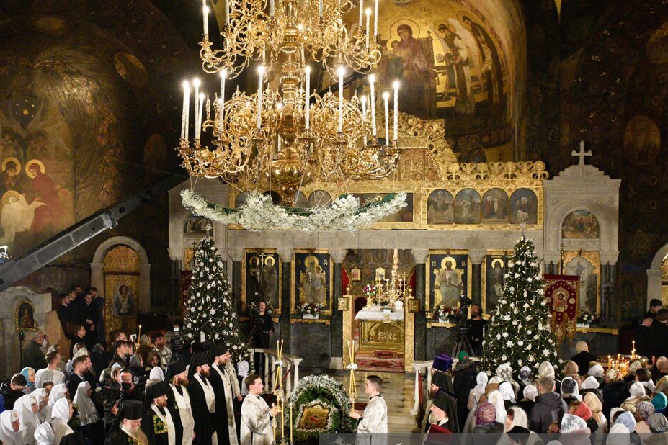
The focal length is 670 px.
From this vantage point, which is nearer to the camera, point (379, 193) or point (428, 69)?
point (379, 193)

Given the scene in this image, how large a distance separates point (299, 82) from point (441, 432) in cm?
453

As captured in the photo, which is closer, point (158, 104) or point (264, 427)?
point (264, 427)

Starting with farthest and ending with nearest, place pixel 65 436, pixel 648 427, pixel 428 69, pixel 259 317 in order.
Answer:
1. pixel 428 69
2. pixel 259 317
3. pixel 648 427
4. pixel 65 436

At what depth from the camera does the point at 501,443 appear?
25.8ft

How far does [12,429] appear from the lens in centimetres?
790

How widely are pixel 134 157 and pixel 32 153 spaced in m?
3.27

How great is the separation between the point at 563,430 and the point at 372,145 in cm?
448

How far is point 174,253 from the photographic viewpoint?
19.0m

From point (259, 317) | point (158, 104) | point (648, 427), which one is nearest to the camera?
point (648, 427)

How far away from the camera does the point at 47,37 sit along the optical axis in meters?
20.0

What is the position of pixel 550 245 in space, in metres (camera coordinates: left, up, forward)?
(-5.38, -0.60, 17.26)

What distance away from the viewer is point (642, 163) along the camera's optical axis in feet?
63.6

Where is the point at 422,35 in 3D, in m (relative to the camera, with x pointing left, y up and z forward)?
(-3.04, 6.47, 23.91)

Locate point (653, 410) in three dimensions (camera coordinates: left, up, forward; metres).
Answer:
(-4.00, -2.38, 8.73)

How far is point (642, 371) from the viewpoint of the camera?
1104cm

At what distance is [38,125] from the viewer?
21.1 metres

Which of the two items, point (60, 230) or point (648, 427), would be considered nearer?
point (648, 427)

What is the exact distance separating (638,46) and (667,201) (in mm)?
4356

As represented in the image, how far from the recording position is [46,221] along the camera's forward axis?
21.0 m

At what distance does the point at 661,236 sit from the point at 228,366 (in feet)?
43.8

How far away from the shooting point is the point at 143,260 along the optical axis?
68.9 ft

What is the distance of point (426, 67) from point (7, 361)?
650 inches
